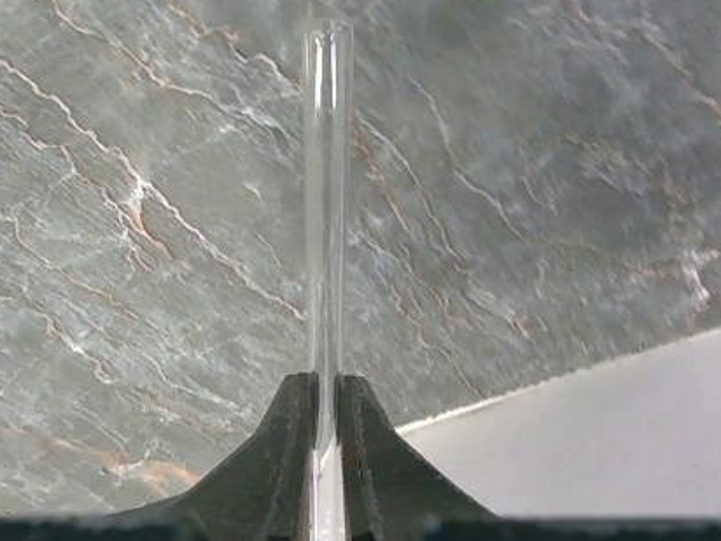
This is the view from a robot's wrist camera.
**How far into the scene is the point at (x=139, y=119), counting from the camera in cm? Answer in JSON.**
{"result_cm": 14.1}

**How far into the scene is the point at (x=606, y=79), counting from the camera in cm? Answer in JSON.**
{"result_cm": 14.2}

**How far into the scene is the point at (x=392, y=356), counting from the camera in cm? Answer in JSON.**
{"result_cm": 19.2}

